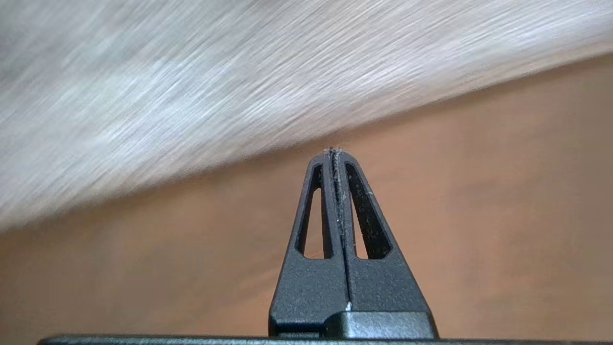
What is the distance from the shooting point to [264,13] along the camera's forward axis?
26.9 cm

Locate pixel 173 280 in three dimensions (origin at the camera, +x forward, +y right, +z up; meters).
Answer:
(0.328, -0.143, -0.112)

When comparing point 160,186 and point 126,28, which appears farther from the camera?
point 160,186

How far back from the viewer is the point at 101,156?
277 millimetres

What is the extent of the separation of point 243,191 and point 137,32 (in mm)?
167

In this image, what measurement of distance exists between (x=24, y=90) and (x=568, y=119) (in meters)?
0.54

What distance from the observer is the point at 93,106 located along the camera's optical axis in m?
0.27

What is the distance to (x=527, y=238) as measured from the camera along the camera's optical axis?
1.247 feet

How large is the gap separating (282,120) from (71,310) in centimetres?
29.4

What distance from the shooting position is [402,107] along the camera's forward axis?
0.31 meters

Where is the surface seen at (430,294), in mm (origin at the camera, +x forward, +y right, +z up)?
(376, 151, -145)

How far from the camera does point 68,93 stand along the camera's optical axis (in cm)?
26.1

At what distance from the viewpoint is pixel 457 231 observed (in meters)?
0.36

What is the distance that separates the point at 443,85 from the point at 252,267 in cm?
27.7

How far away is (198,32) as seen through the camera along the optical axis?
0.867ft

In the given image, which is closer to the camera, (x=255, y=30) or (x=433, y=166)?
(x=255, y=30)

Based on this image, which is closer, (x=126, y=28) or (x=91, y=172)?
(x=126, y=28)

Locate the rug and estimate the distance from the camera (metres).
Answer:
(192,96), 0.277 metres
